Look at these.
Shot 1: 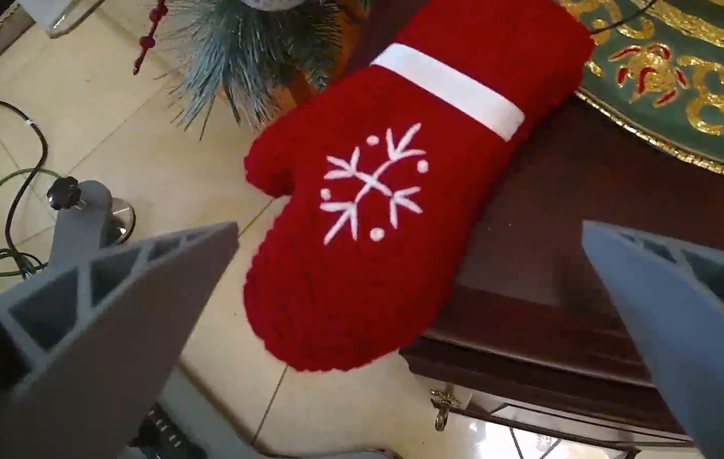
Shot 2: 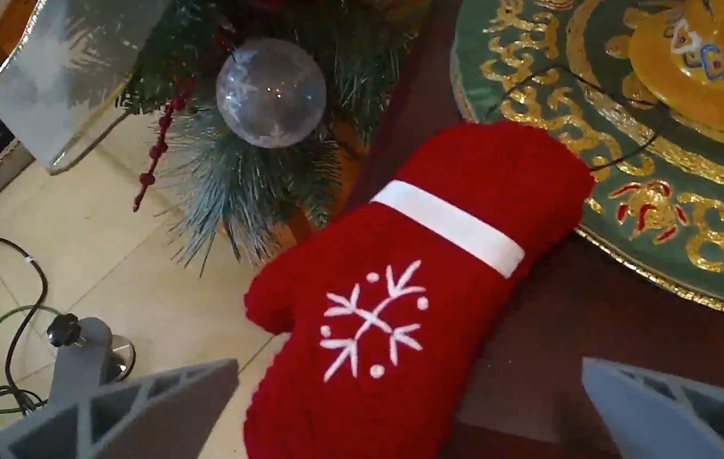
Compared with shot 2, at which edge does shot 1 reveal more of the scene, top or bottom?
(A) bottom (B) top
(A) bottom
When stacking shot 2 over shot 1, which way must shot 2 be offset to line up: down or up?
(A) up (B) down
(A) up
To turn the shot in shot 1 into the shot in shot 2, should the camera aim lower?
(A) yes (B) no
(B) no
